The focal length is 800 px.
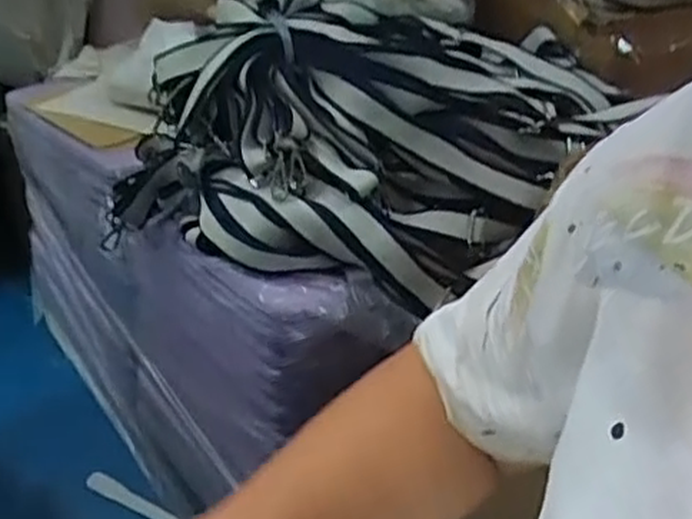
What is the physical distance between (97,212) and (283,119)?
38.3 centimetres

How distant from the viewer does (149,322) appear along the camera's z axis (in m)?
1.126

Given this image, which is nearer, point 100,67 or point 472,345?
point 472,345

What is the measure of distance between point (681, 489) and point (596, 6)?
879 mm

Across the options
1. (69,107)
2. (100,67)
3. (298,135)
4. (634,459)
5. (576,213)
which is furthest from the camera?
(100,67)

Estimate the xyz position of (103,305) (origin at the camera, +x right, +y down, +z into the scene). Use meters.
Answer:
(-0.348, 0.066, 1.159)

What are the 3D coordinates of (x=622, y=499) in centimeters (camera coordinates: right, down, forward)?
(8.6, 7.5, 24.7)

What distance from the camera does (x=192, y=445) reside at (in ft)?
3.604

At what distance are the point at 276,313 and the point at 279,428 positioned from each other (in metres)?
0.161

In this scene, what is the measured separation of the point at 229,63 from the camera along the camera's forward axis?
799mm

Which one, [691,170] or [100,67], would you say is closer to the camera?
[691,170]

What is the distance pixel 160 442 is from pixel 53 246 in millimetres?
351

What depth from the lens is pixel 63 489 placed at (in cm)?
131.4

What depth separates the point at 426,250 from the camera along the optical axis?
843 millimetres

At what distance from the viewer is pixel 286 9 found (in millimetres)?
850

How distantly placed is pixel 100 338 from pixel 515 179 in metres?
0.688

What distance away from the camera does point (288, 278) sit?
0.844 m

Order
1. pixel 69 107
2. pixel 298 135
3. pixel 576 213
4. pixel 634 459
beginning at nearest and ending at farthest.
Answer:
pixel 634 459, pixel 576 213, pixel 298 135, pixel 69 107

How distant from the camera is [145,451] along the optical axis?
4.157 ft

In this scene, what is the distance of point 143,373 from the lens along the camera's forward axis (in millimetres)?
1194

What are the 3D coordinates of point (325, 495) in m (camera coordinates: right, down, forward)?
(-0.010, 0.117, 0.397)

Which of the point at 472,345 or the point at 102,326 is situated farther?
the point at 102,326

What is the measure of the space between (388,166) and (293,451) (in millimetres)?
461
